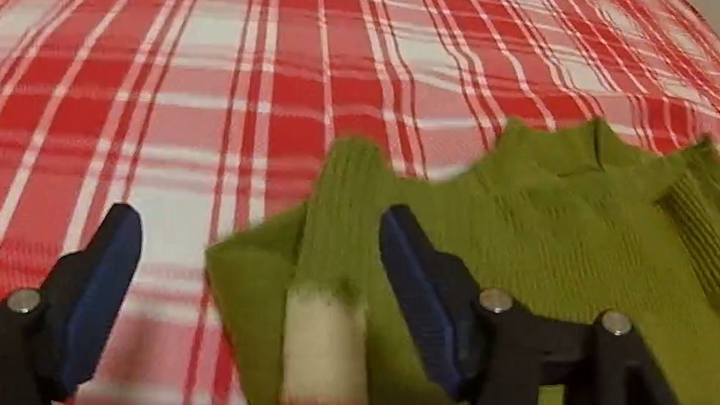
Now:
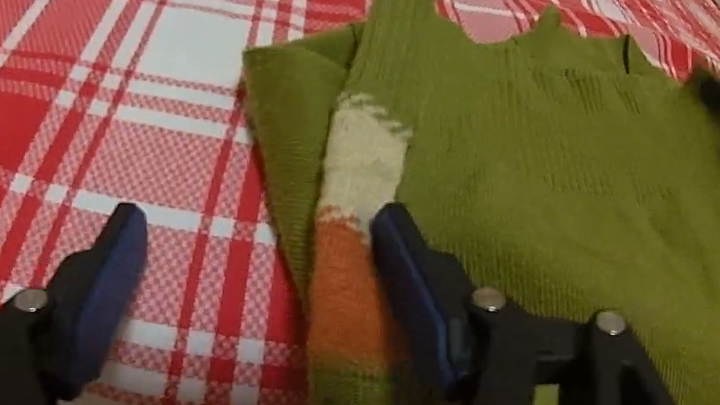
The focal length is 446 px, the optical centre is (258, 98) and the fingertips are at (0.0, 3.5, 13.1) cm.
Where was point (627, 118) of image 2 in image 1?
[599, 236]
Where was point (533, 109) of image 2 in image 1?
[494, 253]
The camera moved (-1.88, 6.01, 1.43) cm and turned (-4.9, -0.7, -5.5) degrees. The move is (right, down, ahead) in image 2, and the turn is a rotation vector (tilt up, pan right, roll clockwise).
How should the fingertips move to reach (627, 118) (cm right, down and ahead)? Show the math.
In image 1: (599, 236)
Lens distortion: too large to triangulate
Estimated depth ≈ 18.0 cm
Right of the camera ≈ 20.1 cm
Down from the camera ≈ 1.1 cm
From the fingertips = (right, down, depth) − fingertips = (20.1, 1.1, 18.0) − (0.0, 3.5, 13.1) = (20.1, -2.4, 4.9) cm
Between the fingers? no
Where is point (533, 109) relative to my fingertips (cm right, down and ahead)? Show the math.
In image 1: (494, 253)
Lens distortion: too large to triangulate
Estimated depth ≈ 17.1 cm
Right of the camera ≈ 12.3 cm
Down from the camera ≈ 0.5 cm
From the fingertips = (right, down, depth) − fingertips = (12.3, 0.5, 17.1) − (0.0, 3.5, 13.1) = (12.3, -3.0, 4.0) cm
Between the fingers? no
